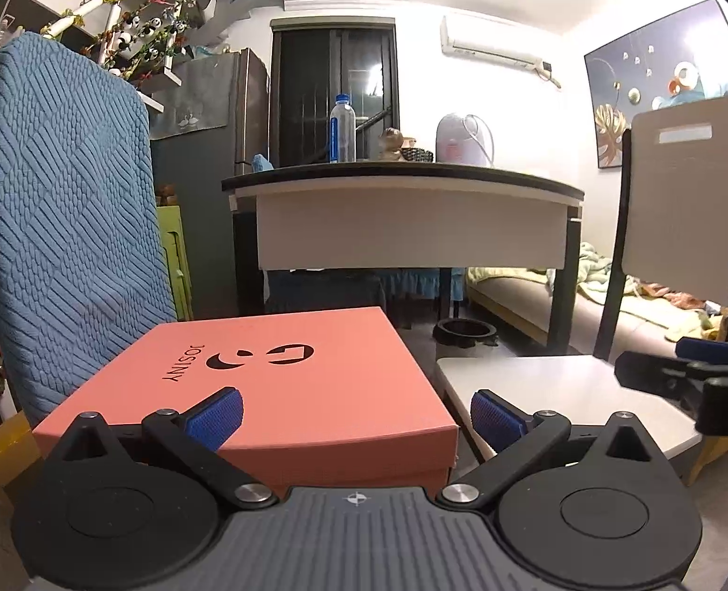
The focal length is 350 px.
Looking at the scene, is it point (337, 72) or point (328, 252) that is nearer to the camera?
point (328, 252)

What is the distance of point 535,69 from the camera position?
2.164 m

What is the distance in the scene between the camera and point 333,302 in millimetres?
1283

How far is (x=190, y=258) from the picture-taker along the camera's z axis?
1.777 metres

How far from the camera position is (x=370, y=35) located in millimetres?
2178

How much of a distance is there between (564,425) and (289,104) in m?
2.671

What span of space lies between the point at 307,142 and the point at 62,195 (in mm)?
2307

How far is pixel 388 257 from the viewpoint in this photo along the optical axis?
67.7cm

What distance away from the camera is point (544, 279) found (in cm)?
149.8

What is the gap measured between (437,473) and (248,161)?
191.7 centimetres

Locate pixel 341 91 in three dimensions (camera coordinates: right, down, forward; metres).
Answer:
(-0.154, -1.500, 2.281)

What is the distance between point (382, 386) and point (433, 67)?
8.649 ft

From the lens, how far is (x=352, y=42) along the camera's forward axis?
2.186 m

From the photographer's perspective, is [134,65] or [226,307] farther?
[226,307]

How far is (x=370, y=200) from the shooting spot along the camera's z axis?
636 mm

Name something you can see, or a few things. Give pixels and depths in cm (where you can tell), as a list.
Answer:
- salmon-pink shoebox (284, 382): 28.0 cm
- white appliance (459, 139): 67.9 cm
- small figurine (392, 142): 68.7 cm
- water bottle (343, 128)
- black bin (463, 330)
- blue-covered chair (68, 226): 28.0 cm

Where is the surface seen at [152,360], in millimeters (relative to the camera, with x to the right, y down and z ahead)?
(-227, 68, 327)

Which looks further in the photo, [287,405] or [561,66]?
[561,66]
